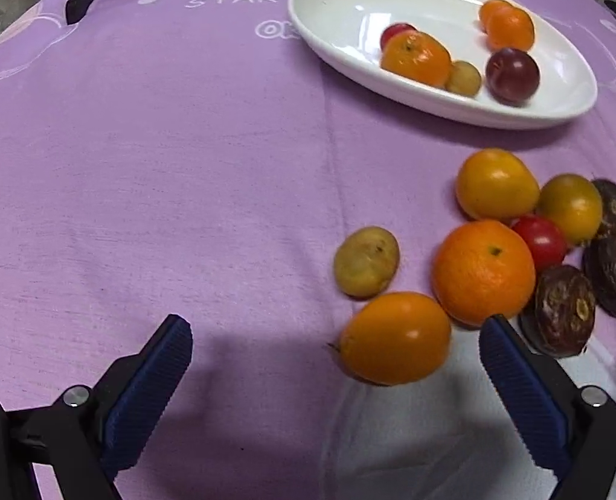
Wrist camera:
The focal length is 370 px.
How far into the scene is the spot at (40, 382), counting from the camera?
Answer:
roughly 5.0 inches
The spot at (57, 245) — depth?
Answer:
roughly 6.3 inches
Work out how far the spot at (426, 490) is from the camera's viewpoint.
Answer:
roughly 4.5 inches
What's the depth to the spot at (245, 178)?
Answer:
roughly 7.2 inches
